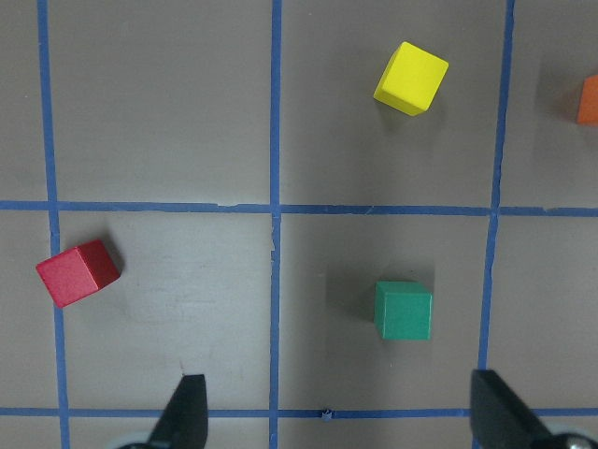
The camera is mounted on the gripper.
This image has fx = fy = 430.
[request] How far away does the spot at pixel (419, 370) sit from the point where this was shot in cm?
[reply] 49.9 cm
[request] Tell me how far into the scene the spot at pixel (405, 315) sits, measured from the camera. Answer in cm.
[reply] 43.9 cm
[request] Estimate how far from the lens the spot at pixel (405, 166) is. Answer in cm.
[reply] 46.9 cm
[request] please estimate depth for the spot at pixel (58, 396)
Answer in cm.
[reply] 49.2 cm
